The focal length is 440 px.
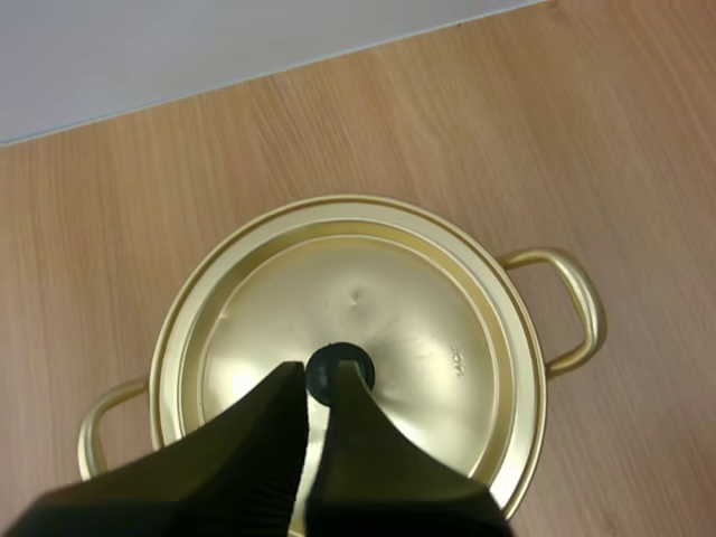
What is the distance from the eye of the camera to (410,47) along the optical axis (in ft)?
0.992

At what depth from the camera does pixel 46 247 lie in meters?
0.284

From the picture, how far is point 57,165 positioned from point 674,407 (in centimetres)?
41.8

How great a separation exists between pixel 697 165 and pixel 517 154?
0.372 feet

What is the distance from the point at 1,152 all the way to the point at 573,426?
413 mm

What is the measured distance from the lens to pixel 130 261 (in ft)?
0.912

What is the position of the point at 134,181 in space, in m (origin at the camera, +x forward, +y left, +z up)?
(0.291, 0.155, 0.058)

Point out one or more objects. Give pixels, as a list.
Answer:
- small round black knob [333,367]

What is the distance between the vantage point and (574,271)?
0.564 ft

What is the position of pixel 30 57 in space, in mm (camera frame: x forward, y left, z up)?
(276, 214, 134)

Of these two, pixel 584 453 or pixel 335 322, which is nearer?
pixel 335 322

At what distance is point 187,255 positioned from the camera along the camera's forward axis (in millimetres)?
277

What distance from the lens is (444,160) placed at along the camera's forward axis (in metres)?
0.283

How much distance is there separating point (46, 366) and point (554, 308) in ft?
1.024

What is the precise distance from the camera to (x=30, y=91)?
11.08 inches

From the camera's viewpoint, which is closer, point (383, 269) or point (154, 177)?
point (383, 269)

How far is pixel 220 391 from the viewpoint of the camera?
19.7cm

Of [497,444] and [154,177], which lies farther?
[154,177]
